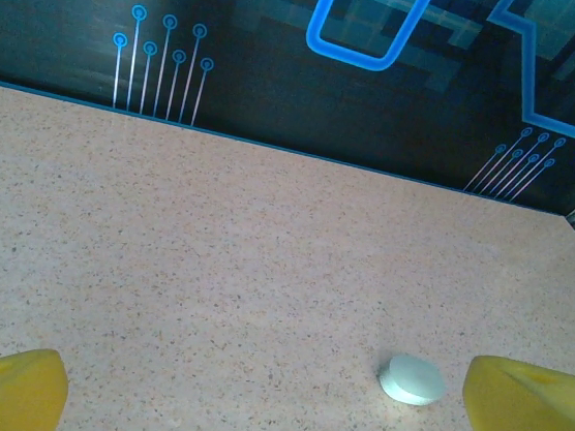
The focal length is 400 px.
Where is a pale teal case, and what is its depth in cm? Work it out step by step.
Location: (412, 380)
Endpoints: (379, 371), (444, 389)
Size in the image = sqrt((444 - 379)^2 + (389 - 371)^2) = 67 px
True size ≈ 6.2 cm
Distance from the camera = focal length * true size / size in the image = 400 * 6.2 / 67 = 37.0 cm
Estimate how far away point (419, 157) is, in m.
0.674
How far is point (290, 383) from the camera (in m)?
0.361
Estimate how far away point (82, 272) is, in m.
0.368
